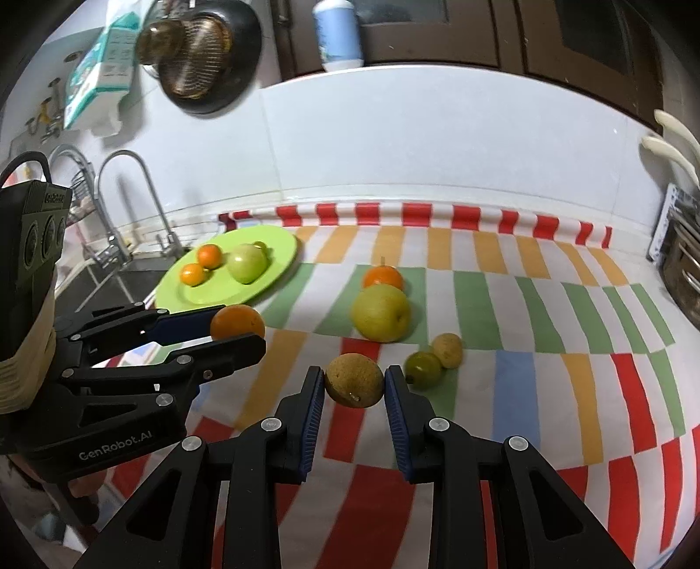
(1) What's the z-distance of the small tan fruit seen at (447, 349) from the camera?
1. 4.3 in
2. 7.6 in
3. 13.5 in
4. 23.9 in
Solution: 2.
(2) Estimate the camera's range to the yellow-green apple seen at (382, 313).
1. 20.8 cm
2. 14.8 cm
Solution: 1.
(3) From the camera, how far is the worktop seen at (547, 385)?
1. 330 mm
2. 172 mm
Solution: 2.
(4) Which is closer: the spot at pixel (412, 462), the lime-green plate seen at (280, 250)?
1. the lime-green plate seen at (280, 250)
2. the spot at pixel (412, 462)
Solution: 2.
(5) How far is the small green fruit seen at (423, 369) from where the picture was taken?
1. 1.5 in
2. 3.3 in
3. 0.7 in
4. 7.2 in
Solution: 4.
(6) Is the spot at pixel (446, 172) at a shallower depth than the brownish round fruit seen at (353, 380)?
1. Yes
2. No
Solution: 2.
